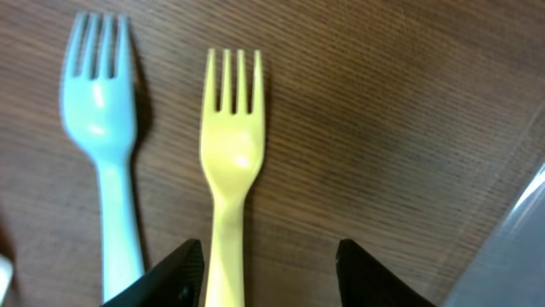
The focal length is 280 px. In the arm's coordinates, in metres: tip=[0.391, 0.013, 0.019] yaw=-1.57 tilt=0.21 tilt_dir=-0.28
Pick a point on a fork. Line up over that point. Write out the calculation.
Fork: pixel (232, 126)
Where the gripper would land: (267, 210)
Error right in the image ≈ -0.015 m
Error up in the image ≈ 0.040 m
Image right, in the arm's axes = (cos(yaw), sin(yaw)) = (cos(-1.57), sin(-1.57)) = (0.001, -1.000)
Image up, in the arm's axes = (-sin(yaw), cos(yaw)) = (1.000, 0.001)
Move = error right × image right + error up × image up = -0.015 × (0.001, -1.000) + 0.040 × (1.000, 0.001) = (0.040, 0.015) m
Target = tip + move = (0.391, 0.013) + (0.040, 0.015) = (0.431, 0.028) m
Length of the move = √(0.040² + 0.015²) = 0.043 m
Already lined up (within 0.02 m)? 0.043 ≥ 0.02, so no
